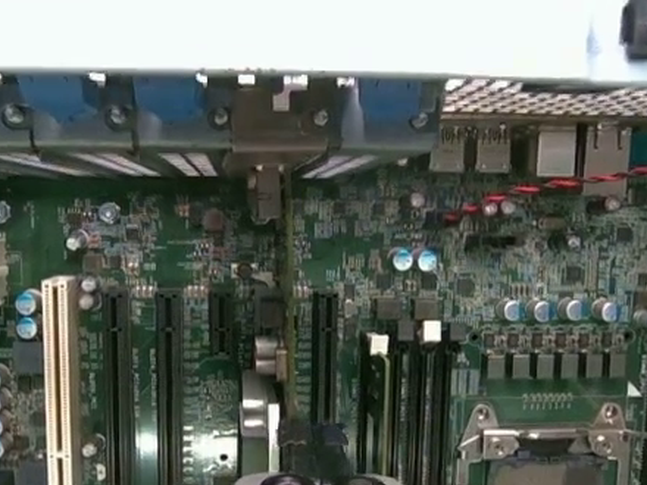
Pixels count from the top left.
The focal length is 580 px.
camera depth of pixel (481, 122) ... 21 cm
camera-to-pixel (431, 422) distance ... 24 cm
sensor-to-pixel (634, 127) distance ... 22 cm
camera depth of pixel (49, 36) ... 7 cm
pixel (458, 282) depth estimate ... 24 cm
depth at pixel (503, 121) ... 21 cm
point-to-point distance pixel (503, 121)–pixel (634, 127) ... 5 cm
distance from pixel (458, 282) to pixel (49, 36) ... 20 cm
